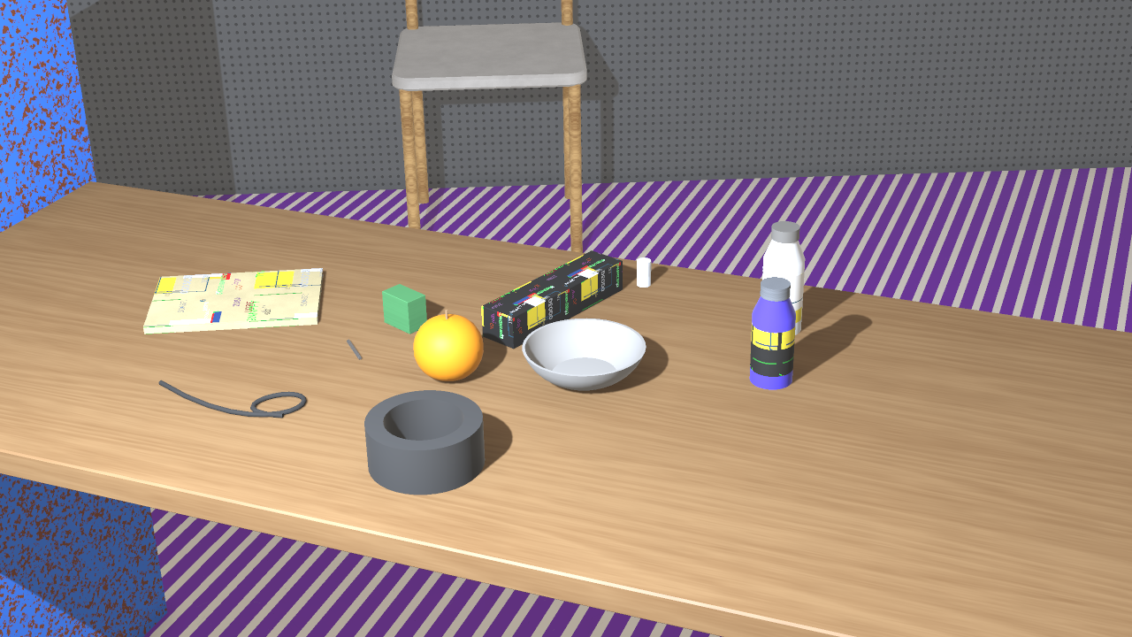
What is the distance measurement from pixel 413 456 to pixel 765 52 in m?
2.755

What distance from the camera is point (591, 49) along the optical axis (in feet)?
12.929

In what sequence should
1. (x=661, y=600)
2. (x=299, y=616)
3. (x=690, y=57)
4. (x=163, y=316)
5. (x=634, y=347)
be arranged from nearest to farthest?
(x=661, y=600) < (x=634, y=347) < (x=163, y=316) < (x=299, y=616) < (x=690, y=57)

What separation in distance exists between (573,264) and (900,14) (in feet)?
7.928

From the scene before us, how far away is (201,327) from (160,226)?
318 mm

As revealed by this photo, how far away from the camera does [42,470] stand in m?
1.502

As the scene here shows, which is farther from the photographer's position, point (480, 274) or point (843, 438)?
point (480, 274)

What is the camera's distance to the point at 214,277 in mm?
1837

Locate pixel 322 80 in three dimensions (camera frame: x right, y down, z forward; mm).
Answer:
(-621, -608, 3950)

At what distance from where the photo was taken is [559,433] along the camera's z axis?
4.991 feet

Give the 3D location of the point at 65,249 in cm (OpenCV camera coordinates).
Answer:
(-62.8, -8.7, 194.0)

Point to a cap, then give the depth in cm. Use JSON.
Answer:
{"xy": [644, 272], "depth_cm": 180.4}

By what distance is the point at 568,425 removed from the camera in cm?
153.5

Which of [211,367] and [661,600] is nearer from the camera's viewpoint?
[661,600]

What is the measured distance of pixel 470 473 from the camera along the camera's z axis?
4.735 ft

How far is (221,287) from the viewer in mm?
1810

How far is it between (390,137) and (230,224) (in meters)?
2.055

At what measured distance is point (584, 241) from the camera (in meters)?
3.768

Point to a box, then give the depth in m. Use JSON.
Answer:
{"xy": [552, 298], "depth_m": 1.707}
